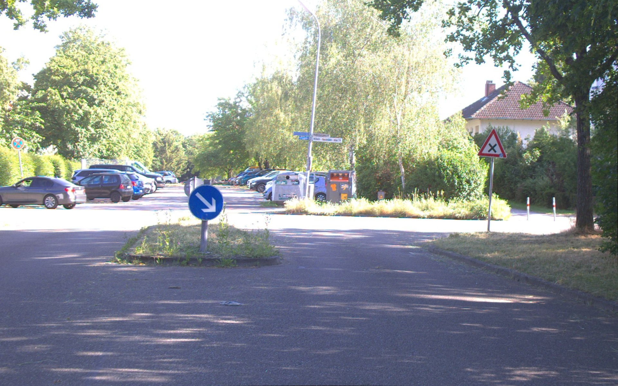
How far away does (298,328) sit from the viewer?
35.7 ft

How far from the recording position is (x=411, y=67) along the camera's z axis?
50.8 meters

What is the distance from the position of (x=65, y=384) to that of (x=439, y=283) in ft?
29.8

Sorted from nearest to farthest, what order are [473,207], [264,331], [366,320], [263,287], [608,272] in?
[264,331]
[366,320]
[263,287]
[608,272]
[473,207]

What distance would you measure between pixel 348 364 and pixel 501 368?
1.25 meters

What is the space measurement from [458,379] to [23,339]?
409 cm

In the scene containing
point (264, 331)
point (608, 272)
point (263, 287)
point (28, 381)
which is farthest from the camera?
point (608, 272)

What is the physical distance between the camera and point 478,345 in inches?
405

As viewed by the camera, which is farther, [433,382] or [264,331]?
[264,331]

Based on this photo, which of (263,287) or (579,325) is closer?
(579,325)

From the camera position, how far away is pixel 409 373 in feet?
28.5

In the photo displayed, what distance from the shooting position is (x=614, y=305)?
1368cm

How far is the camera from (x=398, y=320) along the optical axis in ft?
39.0

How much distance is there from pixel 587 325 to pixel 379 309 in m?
2.34

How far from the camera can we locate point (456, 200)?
170 feet

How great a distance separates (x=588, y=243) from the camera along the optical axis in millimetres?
24047

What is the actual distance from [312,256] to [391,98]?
102 feet

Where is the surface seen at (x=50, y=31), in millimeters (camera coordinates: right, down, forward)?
(-6192, -3797, 26662)

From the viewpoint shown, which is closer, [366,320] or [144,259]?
[366,320]

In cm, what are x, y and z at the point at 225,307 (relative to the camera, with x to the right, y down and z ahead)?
(-92, 133, 1247)

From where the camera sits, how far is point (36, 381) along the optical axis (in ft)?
26.7

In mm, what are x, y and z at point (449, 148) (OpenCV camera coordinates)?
(6975, -1966, 54104)

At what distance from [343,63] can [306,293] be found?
41344 mm
